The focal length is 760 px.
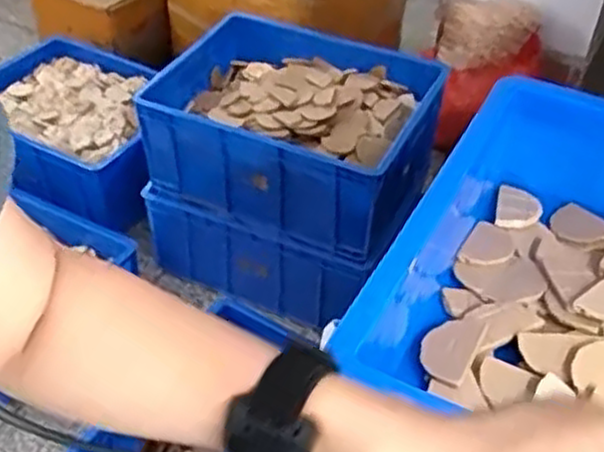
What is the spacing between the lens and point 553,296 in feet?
2.13

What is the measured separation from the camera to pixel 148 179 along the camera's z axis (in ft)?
5.35

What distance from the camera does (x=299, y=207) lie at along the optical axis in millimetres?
1473

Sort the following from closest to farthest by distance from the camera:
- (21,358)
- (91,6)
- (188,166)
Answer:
(21,358) → (188,166) → (91,6)

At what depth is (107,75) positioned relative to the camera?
1.99m

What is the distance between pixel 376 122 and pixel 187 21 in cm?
80.7

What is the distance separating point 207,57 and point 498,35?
0.85 metres

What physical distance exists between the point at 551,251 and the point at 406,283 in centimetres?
14.1

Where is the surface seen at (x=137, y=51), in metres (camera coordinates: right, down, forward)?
(-0.463, -0.491, 2.130)

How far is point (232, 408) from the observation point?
0.31m

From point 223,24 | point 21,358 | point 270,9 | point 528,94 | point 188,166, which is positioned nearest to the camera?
point 21,358

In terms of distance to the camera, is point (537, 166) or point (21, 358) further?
point (537, 166)

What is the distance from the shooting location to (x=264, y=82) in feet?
5.39

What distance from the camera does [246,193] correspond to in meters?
1.53

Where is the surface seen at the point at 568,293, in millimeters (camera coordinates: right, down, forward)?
(224, 57, 648)

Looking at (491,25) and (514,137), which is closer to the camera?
(514,137)

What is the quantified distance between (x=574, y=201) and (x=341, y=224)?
689mm

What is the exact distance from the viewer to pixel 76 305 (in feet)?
1.09

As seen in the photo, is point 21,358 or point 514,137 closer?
point 21,358

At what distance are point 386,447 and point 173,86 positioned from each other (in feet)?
4.90

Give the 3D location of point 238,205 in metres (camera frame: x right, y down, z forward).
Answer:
(-0.130, -0.042, 1.555)

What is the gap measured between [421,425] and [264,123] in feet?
4.18

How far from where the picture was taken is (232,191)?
1.54m
